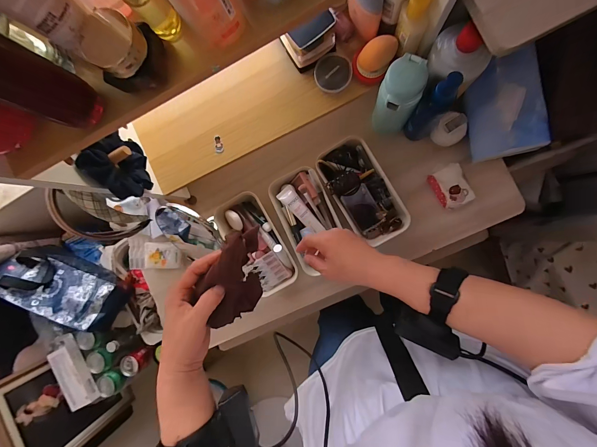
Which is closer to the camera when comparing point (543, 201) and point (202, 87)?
point (202, 87)

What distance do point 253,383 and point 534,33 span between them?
1.286 m

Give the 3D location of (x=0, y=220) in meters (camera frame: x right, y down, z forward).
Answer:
(-0.773, -0.008, 0.699)

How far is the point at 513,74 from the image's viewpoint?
1.387 feet

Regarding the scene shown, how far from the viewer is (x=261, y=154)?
0.568 metres

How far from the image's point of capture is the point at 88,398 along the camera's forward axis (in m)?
0.694

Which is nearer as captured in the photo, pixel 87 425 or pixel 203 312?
pixel 203 312

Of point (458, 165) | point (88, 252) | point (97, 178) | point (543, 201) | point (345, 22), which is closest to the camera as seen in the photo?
point (97, 178)

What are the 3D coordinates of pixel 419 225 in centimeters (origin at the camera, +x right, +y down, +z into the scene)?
(23.8, 0.3, 53.3)

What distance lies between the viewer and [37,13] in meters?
0.192

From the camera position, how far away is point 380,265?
1.111 ft

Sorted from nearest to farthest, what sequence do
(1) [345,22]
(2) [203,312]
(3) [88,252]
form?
1. (2) [203,312]
2. (1) [345,22]
3. (3) [88,252]

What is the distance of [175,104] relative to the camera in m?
0.497

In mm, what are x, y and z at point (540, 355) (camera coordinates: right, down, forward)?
(221, 121, 248)

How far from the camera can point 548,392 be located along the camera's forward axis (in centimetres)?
23.3

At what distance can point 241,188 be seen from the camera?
0.589m

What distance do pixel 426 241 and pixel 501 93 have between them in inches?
10.59

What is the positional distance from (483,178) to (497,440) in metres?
0.443

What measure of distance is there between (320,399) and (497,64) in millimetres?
606

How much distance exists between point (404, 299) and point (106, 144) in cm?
44.5

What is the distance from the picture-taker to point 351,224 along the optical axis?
1.653 ft

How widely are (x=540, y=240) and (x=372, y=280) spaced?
0.706 m
